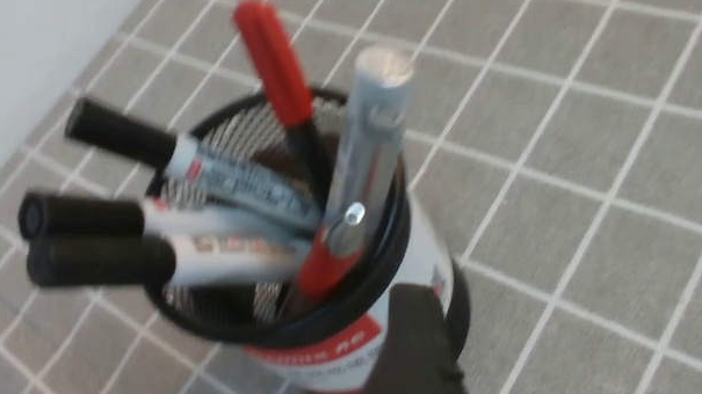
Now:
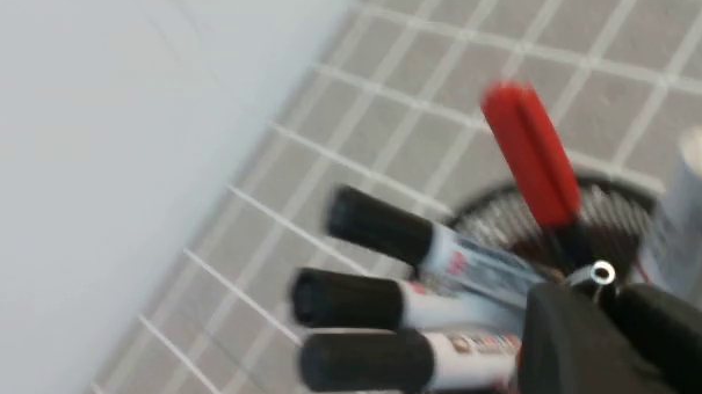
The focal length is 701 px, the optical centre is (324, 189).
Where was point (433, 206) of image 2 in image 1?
hidden
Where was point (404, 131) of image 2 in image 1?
[195, 93]
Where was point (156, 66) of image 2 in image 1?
out of view
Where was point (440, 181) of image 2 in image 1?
hidden
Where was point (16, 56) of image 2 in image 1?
out of view
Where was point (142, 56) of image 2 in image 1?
out of view
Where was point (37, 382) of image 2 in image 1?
out of view
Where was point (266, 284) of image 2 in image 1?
hidden
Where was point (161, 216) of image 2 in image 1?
out of view
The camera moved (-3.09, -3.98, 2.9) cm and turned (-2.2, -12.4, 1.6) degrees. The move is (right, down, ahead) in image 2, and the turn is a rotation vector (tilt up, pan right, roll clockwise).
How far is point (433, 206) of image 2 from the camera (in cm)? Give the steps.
In image 1: hidden, so can't triangulate
Depth by eye ~ 35.3 cm
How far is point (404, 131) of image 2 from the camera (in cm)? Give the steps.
In image 1: (195, 93)
Lens distortion: small
With the camera's turn undone = (195, 93) rotated by (2.2, 12.4, -1.6) degrees = (345, 69)
Disparity in y = 69 - 131 = -62 px
Pixels from centre = 69 - 189 = -120 px
Depth = (focal length * move down - pixels from centre * move ahead) / disparity = (701 * (-3.98) - (-120) * 2.9) / (-62) = (-2789.98 - (-348)) / (-62) = -2441.98 / (-62) = 39.4 cm
